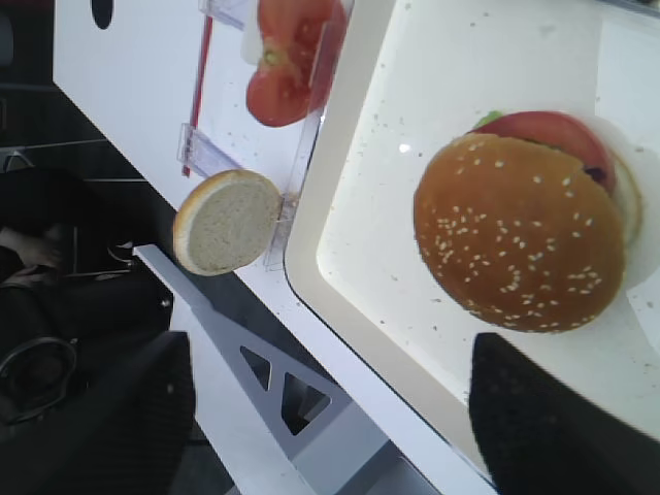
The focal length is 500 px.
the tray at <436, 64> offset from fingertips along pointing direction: 19.5 centimetres.
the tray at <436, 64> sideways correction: 5.9 centimetres to the right.
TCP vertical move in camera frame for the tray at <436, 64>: Up.
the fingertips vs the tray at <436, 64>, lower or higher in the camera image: Lower.
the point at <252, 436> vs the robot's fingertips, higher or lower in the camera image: Lower.
